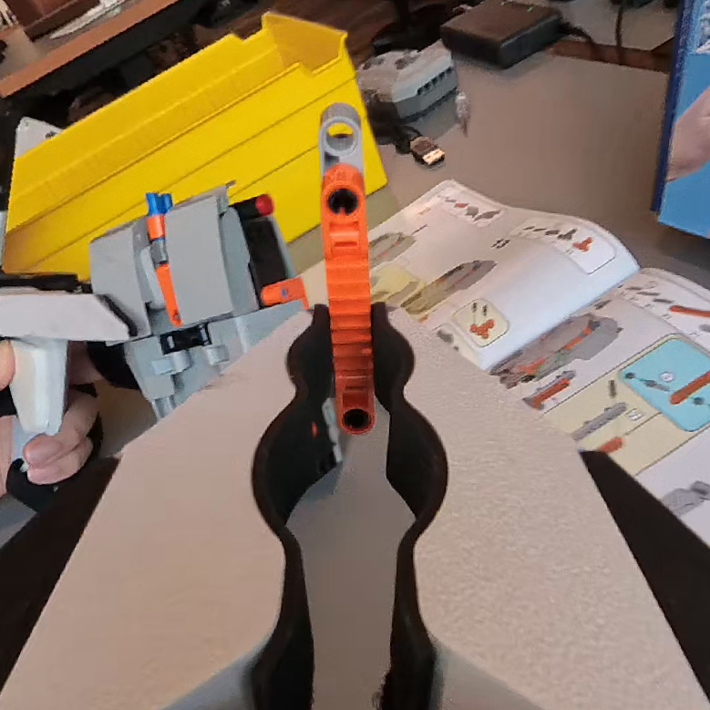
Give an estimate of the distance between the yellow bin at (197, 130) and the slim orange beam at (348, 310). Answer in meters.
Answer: About 0.350 m, straight-line.
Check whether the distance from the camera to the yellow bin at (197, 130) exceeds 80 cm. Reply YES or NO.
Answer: NO
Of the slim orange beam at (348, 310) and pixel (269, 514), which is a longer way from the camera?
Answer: The farther one is the slim orange beam at (348, 310).
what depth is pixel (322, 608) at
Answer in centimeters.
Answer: About 25.9 cm from the camera.
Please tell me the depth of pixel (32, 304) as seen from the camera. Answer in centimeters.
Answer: The camera is 28.5 cm from pixel (32, 304).
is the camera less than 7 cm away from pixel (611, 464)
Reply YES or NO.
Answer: NO
